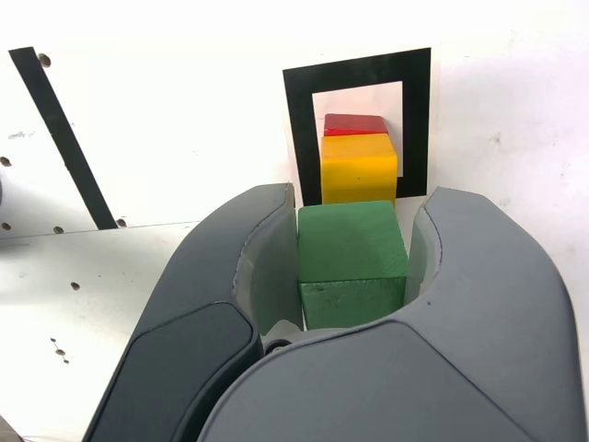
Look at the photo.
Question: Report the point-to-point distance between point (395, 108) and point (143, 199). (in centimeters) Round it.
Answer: Roughly 22 cm in a straight line.

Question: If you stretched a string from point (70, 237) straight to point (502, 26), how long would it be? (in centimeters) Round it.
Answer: ~38 cm

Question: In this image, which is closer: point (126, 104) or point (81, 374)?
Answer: Point (126, 104), I think.

